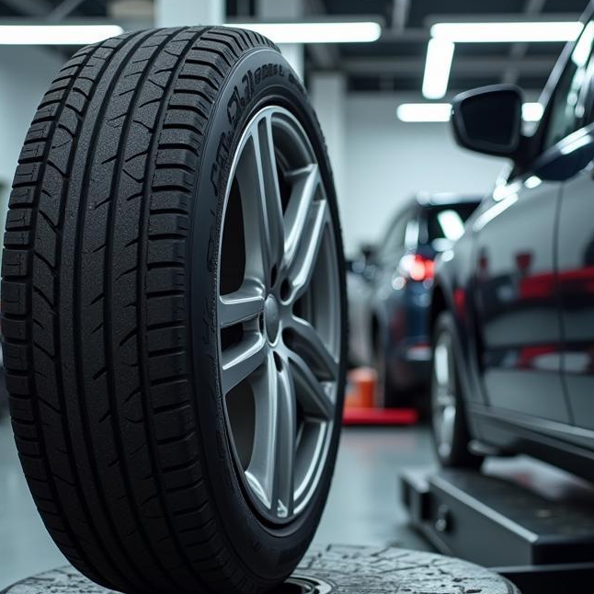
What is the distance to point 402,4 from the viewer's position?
14.7m

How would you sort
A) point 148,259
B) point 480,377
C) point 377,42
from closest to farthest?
point 148,259
point 480,377
point 377,42

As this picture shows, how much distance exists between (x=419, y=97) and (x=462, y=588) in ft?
64.1

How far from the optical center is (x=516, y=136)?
3.06 meters

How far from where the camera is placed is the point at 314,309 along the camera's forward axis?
7.25ft

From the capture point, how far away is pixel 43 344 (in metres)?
1.45

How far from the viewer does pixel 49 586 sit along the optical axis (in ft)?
5.93

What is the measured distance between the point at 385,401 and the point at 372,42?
1107 cm

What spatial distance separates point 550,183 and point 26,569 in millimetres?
1864

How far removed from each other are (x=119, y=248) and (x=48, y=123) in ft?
0.82

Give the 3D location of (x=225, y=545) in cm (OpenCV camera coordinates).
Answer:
(-10, 34, 149)

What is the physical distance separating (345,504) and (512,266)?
1.74 m

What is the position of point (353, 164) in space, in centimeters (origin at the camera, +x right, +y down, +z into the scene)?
(104, -244, 1993)

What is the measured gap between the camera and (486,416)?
3.29 m

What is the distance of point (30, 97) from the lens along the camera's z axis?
56.5ft

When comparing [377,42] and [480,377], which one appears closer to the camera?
[480,377]

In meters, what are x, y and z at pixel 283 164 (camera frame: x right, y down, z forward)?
(-0.02, -0.25, 2.04)

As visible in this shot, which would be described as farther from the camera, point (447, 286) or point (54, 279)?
point (447, 286)

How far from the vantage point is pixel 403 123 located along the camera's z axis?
19971mm

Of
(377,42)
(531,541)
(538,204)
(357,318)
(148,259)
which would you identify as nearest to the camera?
(148,259)

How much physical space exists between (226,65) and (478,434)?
2.13 metres

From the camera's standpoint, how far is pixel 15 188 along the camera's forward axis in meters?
1.53

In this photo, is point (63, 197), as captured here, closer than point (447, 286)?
Yes
